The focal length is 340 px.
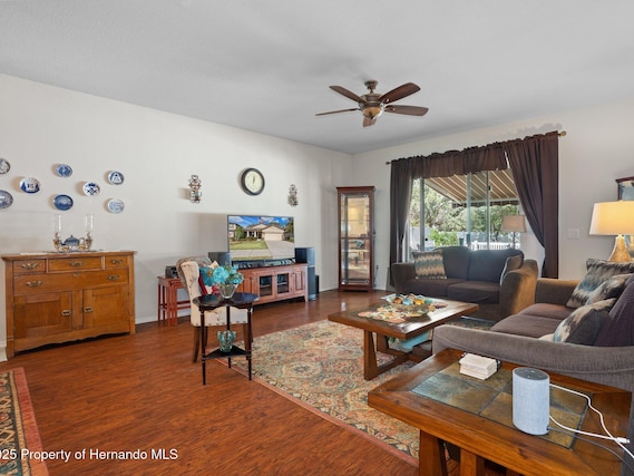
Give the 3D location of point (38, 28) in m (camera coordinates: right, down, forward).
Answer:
(-2.15, -1.62, 2.73)

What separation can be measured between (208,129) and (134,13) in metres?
2.48

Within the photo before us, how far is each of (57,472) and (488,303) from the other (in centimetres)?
391

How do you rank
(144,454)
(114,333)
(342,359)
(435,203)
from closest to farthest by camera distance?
(144,454)
(342,359)
(114,333)
(435,203)

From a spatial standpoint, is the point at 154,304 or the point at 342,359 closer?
the point at 342,359

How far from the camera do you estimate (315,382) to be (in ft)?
8.30

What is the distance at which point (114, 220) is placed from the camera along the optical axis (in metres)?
4.21

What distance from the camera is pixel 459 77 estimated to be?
3.42m

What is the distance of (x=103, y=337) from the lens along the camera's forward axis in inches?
149

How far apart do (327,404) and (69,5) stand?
325 centimetres

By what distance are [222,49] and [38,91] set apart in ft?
7.41

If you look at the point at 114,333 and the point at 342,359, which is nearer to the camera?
the point at 342,359

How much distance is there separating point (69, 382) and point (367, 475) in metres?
2.37

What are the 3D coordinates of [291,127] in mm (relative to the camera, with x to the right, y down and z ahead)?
(-380, -1686, 5202)

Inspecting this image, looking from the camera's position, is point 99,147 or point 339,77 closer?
point 339,77

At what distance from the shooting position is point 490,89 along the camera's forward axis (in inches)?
146

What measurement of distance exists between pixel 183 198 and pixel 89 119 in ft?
4.43

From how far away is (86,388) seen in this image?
2.56 m

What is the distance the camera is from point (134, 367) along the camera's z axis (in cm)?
294

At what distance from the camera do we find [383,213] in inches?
256

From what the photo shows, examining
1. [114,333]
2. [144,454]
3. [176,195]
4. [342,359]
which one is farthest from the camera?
[176,195]

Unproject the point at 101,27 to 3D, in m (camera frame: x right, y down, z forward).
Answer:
(-1.65, -1.62, 2.69)

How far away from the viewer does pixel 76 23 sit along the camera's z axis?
265cm
